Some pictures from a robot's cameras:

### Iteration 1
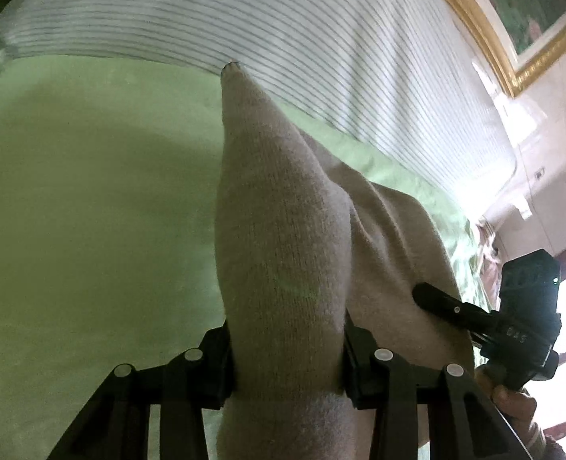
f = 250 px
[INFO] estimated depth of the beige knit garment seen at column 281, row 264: 95 millimetres
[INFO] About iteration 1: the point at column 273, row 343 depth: 85 millimetres
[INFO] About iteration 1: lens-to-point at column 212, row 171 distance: 233 millimetres

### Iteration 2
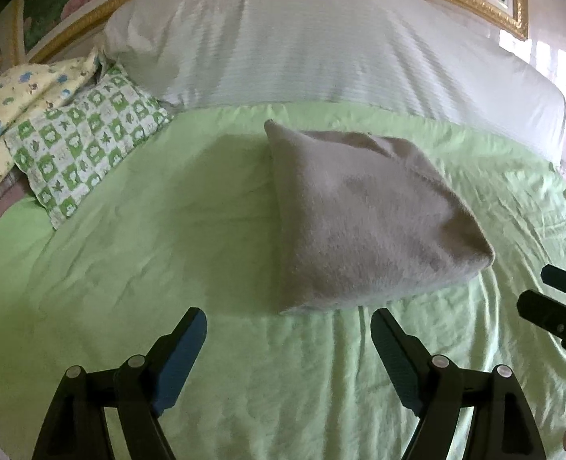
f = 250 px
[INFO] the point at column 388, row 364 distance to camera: 91 millimetres
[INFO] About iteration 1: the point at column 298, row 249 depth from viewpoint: 98 millimetres
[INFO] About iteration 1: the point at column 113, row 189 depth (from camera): 173 millimetres
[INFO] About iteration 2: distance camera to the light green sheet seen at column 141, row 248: 274 millimetres
